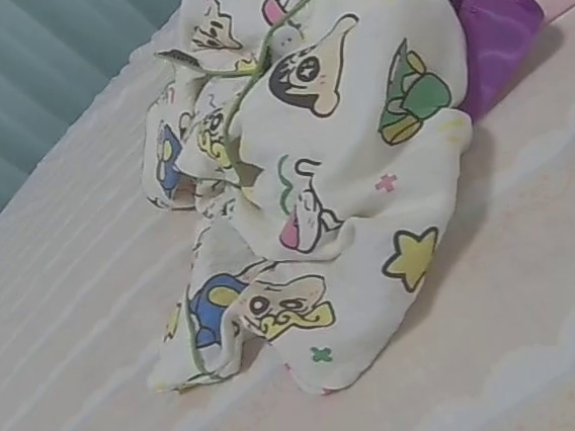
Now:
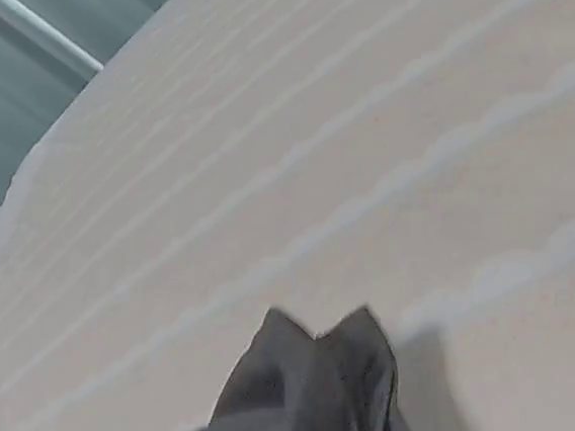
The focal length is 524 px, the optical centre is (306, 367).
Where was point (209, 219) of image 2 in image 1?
out of view
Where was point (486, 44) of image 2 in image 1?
[126, 314]
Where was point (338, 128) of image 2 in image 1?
[57, 375]
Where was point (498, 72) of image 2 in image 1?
[123, 343]
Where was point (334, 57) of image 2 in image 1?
[72, 301]
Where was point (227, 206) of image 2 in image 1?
[6, 428]
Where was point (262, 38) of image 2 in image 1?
[52, 262]
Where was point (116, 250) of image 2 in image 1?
out of view
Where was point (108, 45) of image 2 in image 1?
out of view
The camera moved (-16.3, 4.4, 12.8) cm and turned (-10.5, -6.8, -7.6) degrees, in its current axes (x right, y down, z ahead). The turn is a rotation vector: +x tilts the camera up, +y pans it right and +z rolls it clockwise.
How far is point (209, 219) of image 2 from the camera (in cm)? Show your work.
Same point in image 1: out of view, so can't triangulate
Estimated depth: about 33.7 cm
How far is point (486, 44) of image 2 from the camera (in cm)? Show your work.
Same point in image 1: (126, 314)
Lens distortion: too large to triangulate
Estimated depth: about 22.7 cm
